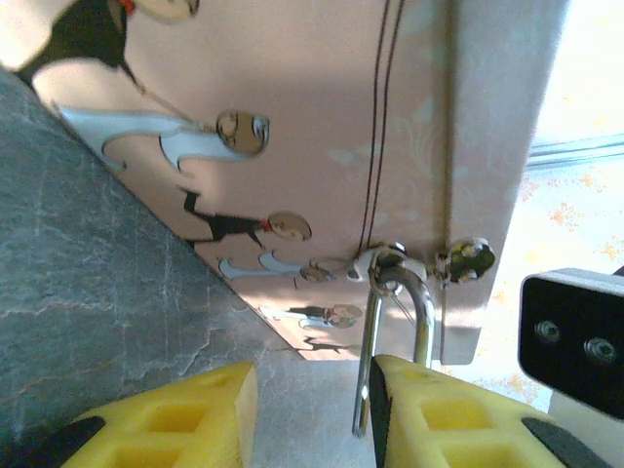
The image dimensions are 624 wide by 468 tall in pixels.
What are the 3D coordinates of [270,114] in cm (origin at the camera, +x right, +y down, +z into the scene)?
(-0.6, -2.0, 6.5)

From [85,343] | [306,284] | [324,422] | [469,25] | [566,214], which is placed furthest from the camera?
[566,214]

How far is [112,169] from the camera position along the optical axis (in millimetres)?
83

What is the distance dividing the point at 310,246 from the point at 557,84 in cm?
67.8

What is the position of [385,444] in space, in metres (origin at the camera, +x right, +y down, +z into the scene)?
(0.015, 0.041, 0.075)

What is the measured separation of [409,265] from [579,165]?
0.813m

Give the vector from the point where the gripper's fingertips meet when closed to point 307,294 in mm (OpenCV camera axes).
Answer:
(-1, -14, 39)

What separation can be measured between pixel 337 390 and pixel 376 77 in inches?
10.29

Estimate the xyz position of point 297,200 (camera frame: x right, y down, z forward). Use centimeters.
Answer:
(-0.2, -0.8, 8.5)

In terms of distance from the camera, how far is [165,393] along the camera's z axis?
7.3cm

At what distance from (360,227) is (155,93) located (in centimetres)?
5.2

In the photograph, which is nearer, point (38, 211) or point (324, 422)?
point (38, 211)

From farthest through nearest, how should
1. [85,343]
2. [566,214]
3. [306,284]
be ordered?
1. [566,214]
2. [306,284]
3. [85,343]

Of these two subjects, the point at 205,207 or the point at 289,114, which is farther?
the point at 205,207

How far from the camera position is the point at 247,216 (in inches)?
3.69

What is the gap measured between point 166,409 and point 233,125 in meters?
0.054

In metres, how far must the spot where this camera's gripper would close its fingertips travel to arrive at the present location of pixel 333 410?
0.192

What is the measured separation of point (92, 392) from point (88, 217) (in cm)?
3.5

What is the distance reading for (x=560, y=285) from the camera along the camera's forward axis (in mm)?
136

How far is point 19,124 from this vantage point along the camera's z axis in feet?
0.214

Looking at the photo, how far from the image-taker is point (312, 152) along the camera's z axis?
72 mm

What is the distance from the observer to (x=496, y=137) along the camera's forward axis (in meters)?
0.061

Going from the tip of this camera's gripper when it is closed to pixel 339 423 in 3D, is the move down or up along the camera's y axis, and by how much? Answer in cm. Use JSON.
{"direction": "down", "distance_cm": 10.2}

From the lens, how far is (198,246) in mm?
109

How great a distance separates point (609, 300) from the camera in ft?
0.401

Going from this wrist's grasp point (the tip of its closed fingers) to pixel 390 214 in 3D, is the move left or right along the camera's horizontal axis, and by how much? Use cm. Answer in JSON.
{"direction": "right", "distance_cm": 1.7}

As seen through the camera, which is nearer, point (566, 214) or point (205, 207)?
point (205, 207)
